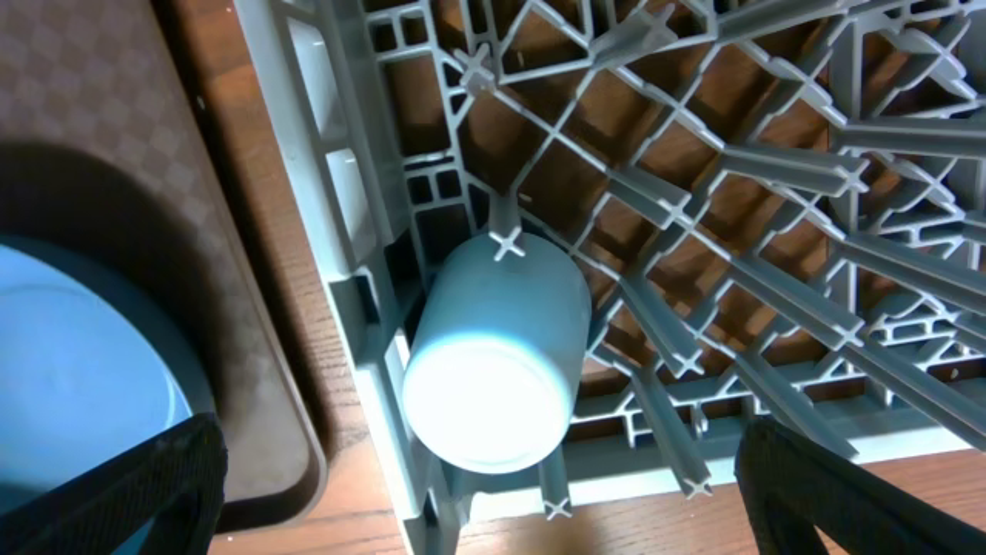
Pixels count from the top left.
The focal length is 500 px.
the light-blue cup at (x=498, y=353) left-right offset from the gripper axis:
Right: 0.3 centimetres.
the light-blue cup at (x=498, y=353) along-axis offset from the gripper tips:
5.8 centimetres.
